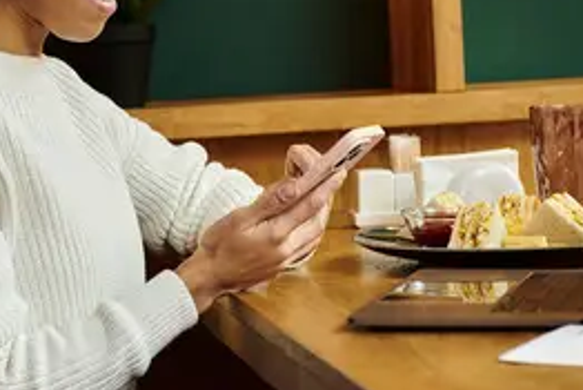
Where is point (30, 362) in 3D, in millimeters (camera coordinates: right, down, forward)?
(-256, 164, 1778)

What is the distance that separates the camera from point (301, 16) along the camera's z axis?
3.12m

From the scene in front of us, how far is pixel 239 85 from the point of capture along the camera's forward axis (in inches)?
122

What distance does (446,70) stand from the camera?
285cm

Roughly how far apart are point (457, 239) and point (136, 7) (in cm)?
85

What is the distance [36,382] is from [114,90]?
1019 millimetres

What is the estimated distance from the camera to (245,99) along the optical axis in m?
3.02

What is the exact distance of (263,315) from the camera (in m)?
1.87

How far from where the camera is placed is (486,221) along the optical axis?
2090mm

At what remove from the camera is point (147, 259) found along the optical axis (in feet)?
9.00

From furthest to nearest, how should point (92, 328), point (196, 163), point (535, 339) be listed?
point (196, 163) → point (92, 328) → point (535, 339)

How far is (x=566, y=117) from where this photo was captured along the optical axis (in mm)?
2306

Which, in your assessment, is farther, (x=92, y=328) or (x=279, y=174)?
(x=279, y=174)

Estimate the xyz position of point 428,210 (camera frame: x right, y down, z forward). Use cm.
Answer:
(16, 2, 216)

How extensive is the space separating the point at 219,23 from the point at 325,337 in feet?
4.82

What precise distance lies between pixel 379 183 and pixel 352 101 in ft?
1.19

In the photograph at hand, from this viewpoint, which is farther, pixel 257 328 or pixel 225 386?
pixel 225 386

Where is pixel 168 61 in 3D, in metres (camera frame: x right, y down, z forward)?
(-0.21, -0.23, 3.06)

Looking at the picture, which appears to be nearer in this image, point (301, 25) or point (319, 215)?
point (319, 215)

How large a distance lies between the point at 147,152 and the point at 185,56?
73 centimetres

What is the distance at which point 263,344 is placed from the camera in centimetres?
184

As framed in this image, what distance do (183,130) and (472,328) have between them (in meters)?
1.16

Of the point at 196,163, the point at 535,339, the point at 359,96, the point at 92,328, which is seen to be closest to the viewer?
the point at 535,339
